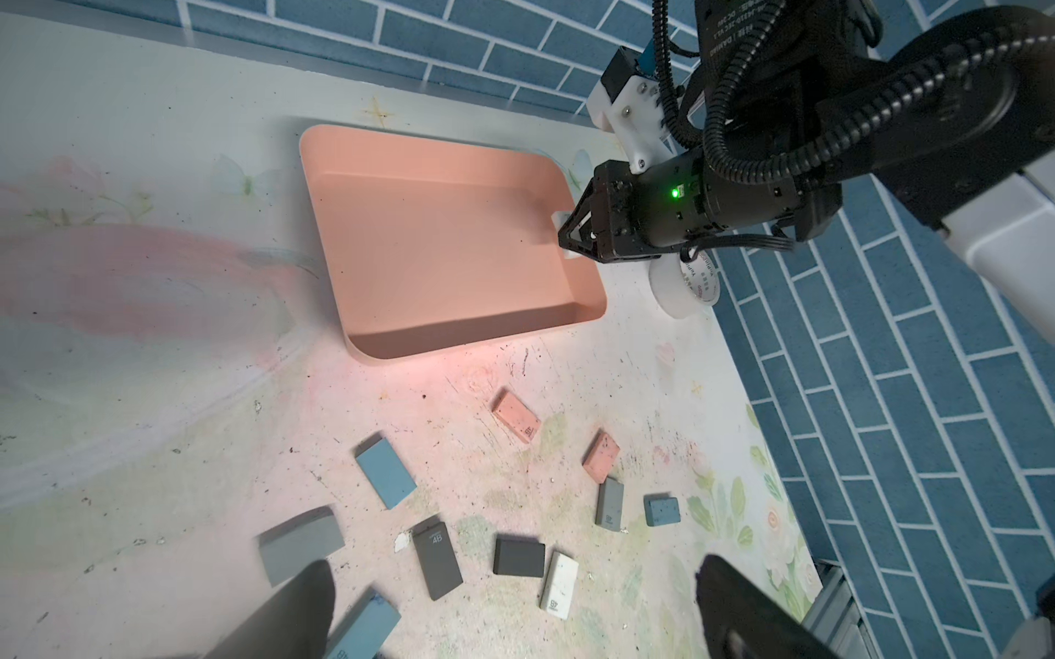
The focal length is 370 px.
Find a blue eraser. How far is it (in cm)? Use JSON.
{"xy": [386, 472], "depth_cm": 27.6}
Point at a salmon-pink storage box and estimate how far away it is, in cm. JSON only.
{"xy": [448, 266], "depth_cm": 35.9}
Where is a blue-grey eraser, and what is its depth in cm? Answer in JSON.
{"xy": [360, 635], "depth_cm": 24.3}
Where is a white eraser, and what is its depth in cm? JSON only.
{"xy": [558, 591], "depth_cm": 32.2}
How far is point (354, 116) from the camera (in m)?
0.353
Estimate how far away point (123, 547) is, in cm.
20.5
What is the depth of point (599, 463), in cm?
38.3
